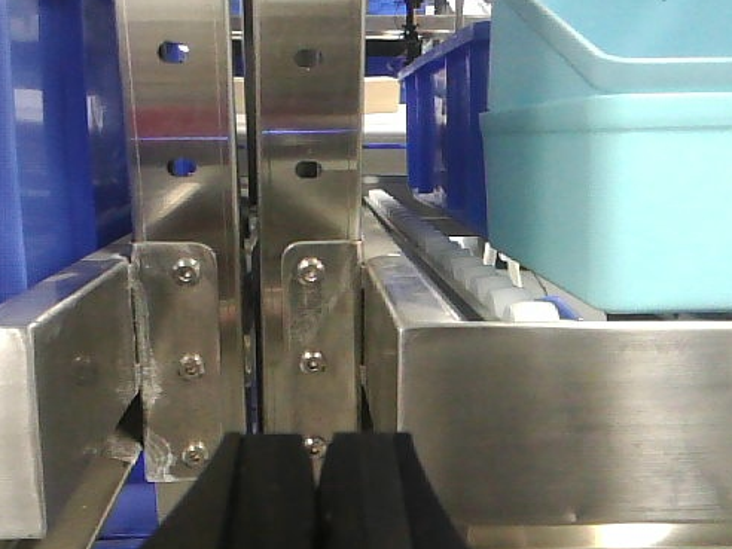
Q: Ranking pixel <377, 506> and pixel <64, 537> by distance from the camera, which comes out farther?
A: pixel <64, 537>
